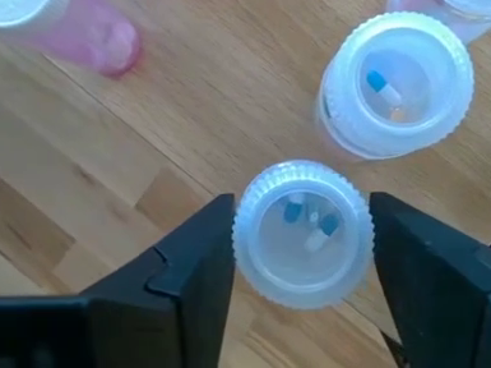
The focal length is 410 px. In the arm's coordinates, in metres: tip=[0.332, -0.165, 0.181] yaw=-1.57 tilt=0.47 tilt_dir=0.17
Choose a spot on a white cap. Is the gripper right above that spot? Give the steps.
White cap: pixel (305, 277)
Where the gripper would land: (310, 209)
Gap right in the image ≈ -0.002 m
Gap up in the image ≈ -0.015 m
Image right, in the arm's axes = (cos(yaw), sin(yaw)) = (cos(-1.57), sin(-1.57)) = (0.001, -1.000)
Image up, in the arm's axes = (-sin(yaw), cos(yaw)) = (1.000, 0.001)
Move = gap right * image right + gap up * image up = -0.002 * (0.001, -1.000) + (-0.015) * (1.000, 0.001) = (-0.015, 0.002) m
Goal = tip + move = (0.332, -0.165) + (-0.015, 0.002) = (0.317, -0.163) m
Length of the move = sqrt((-0.015)^2 + 0.002^2) = 0.015 m
Lined up (within 0.02 m)? 0.015 < 0.02, so yes
